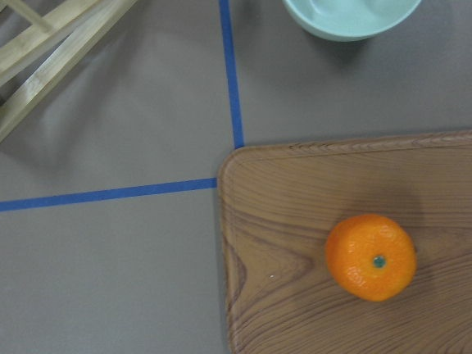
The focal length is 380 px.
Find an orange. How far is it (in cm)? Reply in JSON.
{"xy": [370, 251], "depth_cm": 30.9}
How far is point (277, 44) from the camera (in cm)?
38.9
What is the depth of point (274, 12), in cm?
39.1
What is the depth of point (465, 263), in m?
0.349
